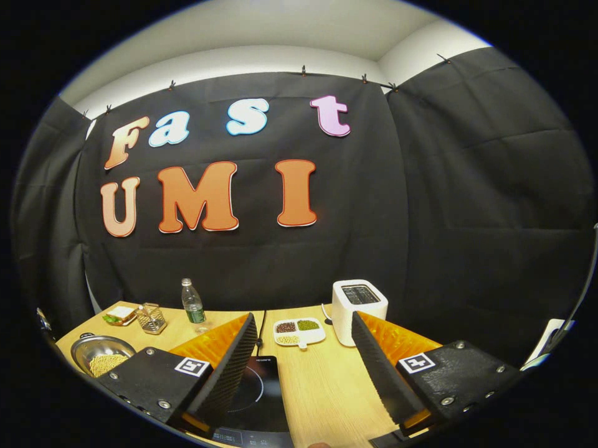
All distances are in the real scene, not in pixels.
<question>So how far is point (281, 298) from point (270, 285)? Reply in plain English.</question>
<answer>A string stretched from point (281, 298) to point (270, 285) would measure 8.5 centimeters.</answer>
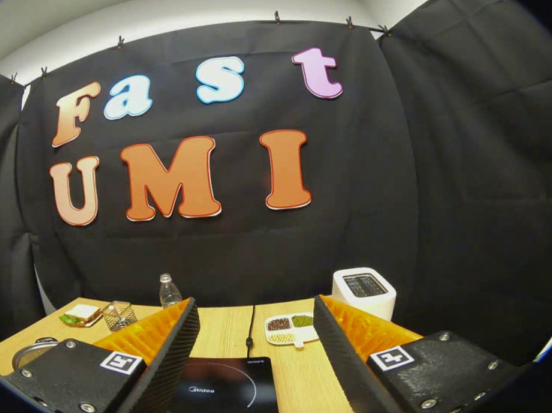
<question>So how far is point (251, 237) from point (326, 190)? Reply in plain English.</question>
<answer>A string stretched from point (251, 237) to point (326, 190) would measure 33.2 centimeters.</answer>
